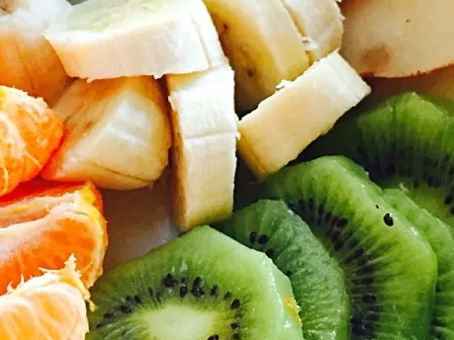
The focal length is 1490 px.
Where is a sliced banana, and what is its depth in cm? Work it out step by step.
Position in the image: (136, 34)
Opposite edges: (49, 40), (214, 28)
Span in the image = sqrt((214 - 49)**2 + (40 - 28)**2) = 165 px
Actual span ~ 3.2 cm
Distance from the camera = focal length * actual span / span in the image = 1490 * 3.2 / 165 = 28.9 cm
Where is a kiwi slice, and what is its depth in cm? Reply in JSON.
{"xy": [370, 286], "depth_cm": 27.8}
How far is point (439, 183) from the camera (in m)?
0.292
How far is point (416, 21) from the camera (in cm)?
30.5
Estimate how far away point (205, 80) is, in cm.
28.7
